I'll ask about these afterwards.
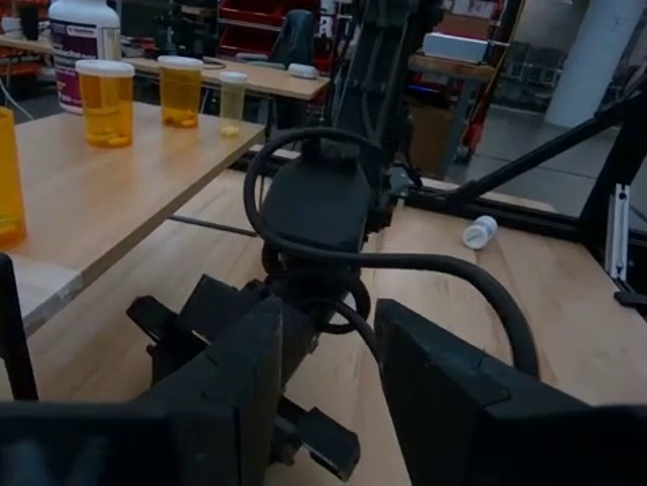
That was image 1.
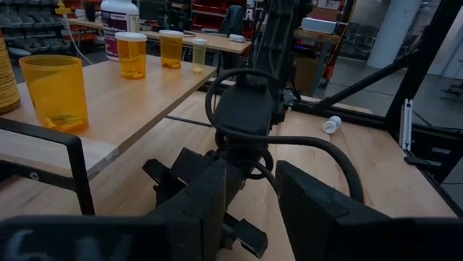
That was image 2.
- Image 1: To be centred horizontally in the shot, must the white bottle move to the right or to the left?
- Right.
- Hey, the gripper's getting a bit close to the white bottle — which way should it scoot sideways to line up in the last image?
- Left.
